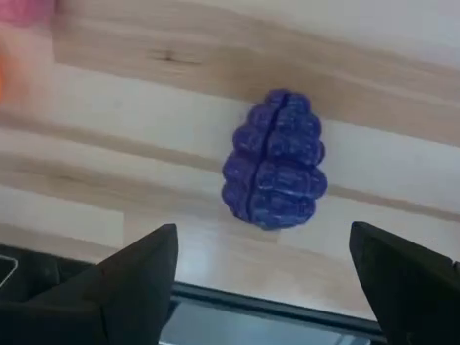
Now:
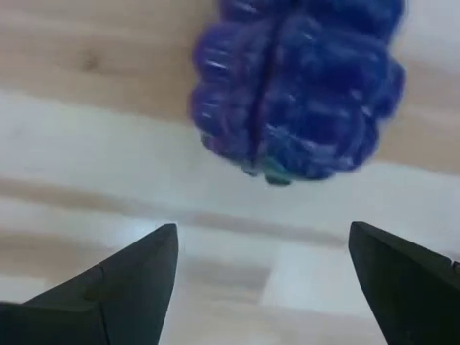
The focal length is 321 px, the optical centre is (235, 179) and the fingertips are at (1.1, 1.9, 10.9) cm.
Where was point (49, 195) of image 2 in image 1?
[139, 148]
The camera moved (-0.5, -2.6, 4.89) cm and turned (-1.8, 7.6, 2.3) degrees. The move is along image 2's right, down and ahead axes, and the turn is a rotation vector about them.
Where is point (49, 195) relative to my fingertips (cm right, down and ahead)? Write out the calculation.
In image 1: (139, 148)
Lens distortion: small
Without the rotation = (139, 148) rotated by (1.8, -7.6, -2.3) degrees = (89, 141)
Parallax in y = 141 − 195 = -54 px
Pixels from centre = 141 − 179 = -38 px
Depth = (focal length × move down − pixels from centre × move ahead) / parallax = (321 × (-2.6) − (-38) × 4.89) / (-54) = (-834.6 − (-185.82)) / (-54) = -648.78 / (-54) = 12.0 cm
Right of the camera = (x − centre x) × depth / focal length = (49 − 235) × 12.0 / 321 = -7.0 cm
Down from the camera = (y − centre y) × depth / focal length = (195 − 179) × 12.0 / 321 = 0.6 cm
Offset = (right, down, depth) − fingertips = (-7.0, 0.6, 12.0) − (1.1, 1.9, 10.9) = (-8.1, -1.3, 1.1) cm
Between the fingers? no
